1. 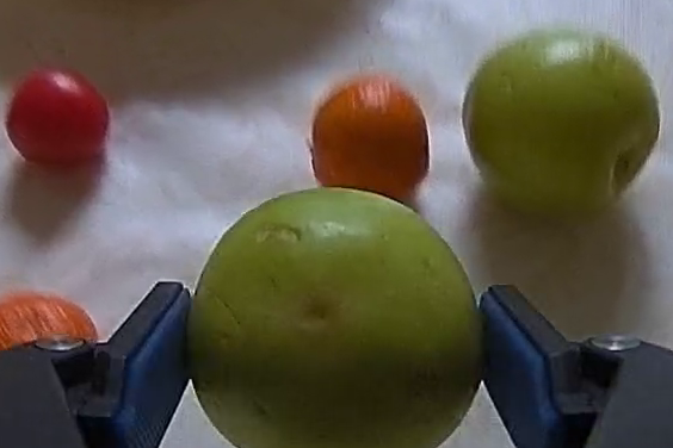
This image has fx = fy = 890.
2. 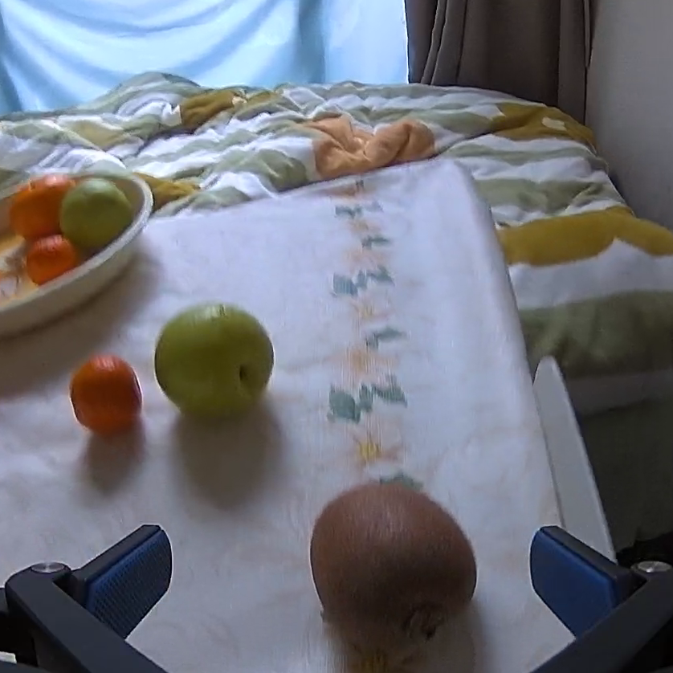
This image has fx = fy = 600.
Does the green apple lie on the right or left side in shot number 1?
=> Right.
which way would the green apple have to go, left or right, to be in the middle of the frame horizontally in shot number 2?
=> Right.
